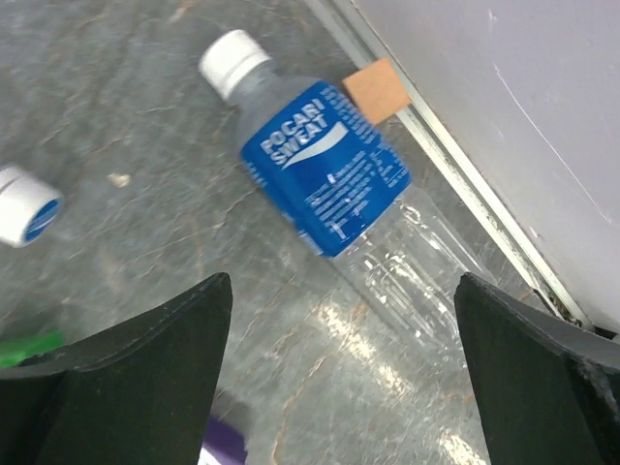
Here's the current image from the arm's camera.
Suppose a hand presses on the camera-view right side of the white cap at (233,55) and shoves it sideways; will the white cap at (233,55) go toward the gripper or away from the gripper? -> Away from the gripper
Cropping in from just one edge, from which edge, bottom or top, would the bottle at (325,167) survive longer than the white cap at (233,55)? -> Top
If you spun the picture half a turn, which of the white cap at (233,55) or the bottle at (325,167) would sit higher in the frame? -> The bottle
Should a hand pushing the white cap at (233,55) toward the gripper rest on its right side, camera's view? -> No
